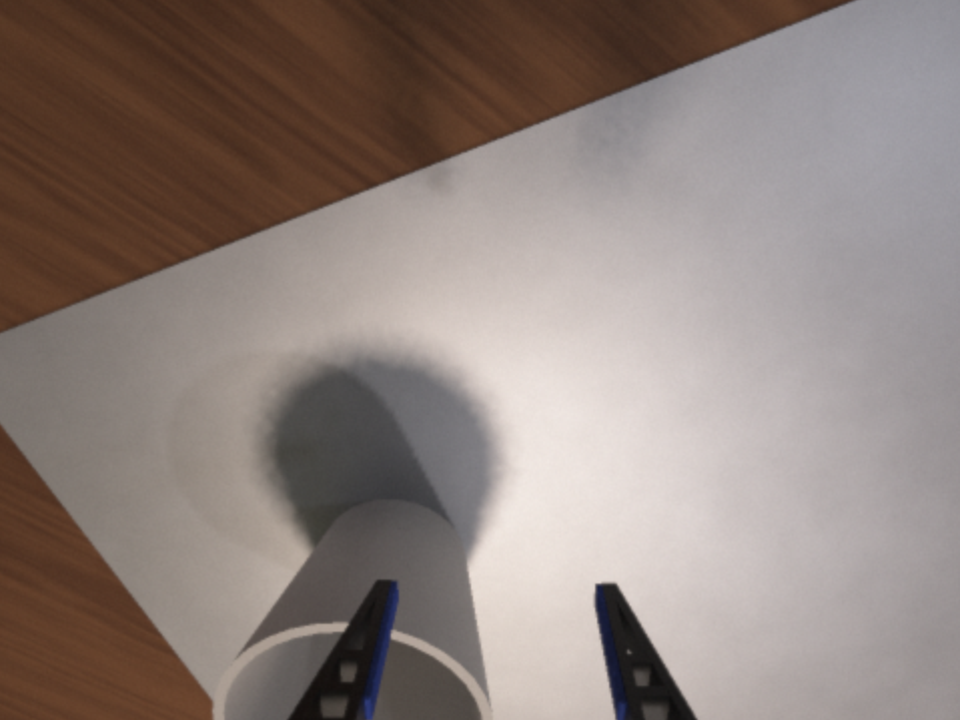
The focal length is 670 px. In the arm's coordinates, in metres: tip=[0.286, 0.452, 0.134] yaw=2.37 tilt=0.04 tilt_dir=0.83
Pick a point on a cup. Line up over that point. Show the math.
Cup: pixel (415, 692)
Going straight down, the gripper lands at: (499, 391)
Gap right in the image ≈ -0.028 m
Gap up in the image ≈ -0.099 m
Image right, in the arm's axes = (cos(yaw), sin(yaw)) = (cos(2.37), sin(2.37)) = (-0.717, 0.697)
Image up, in the arm's axes = (-sin(yaw), cos(yaw)) = (-0.697, -0.717)
Move = gap right × image right + gap up × image up = -0.028 × (-0.717, 0.697) + (-0.099) × (-0.697, -0.717) = (0.089, 0.051) m
Target = tip + move = (0.286, 0.452) + (0.089, 0.051) = (0.375, 0.503) m
Distance to move = √(0.089² + 0.051²) = 0.103 m
Lined up already (within 0.02 m)? 0.103 ≥ 0.02, so no
